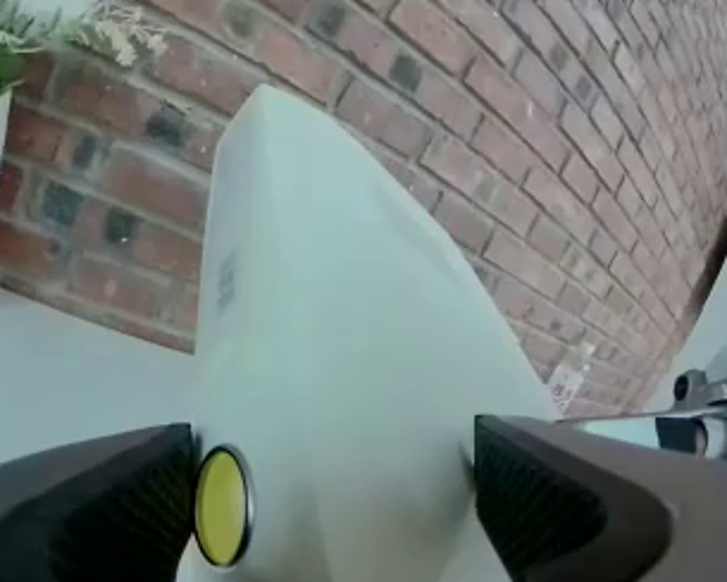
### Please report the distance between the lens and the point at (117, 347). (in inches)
13.5 in

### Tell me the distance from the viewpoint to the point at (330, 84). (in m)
0.339 m

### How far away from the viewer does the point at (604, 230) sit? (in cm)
63.7 cm

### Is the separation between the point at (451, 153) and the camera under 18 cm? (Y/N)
N

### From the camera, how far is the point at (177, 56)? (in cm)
27.0 cm

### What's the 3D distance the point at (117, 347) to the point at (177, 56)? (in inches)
12.1 in

